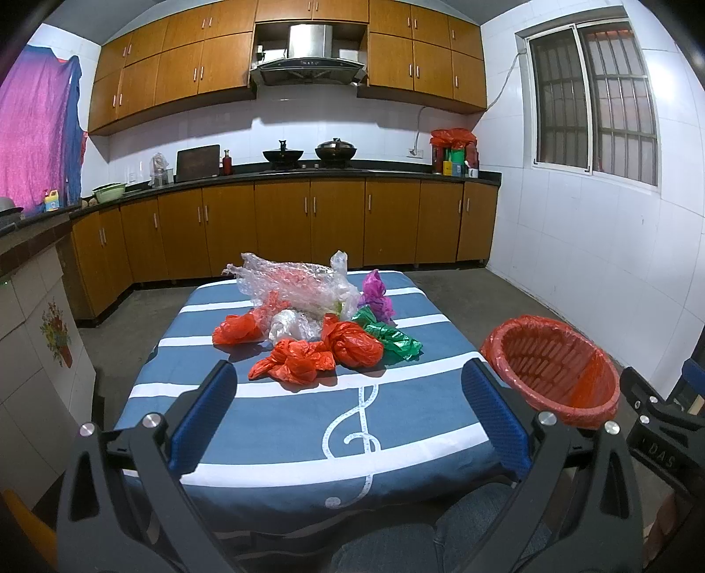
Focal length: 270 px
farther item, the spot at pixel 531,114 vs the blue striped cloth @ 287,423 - the spot at pixel 531,114
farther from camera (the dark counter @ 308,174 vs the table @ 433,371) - the dark counter
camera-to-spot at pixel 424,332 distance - 45.4 cm
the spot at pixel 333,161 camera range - 185.2 cm
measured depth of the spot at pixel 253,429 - 26.1 cm
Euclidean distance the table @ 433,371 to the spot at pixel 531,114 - 219.1 cm
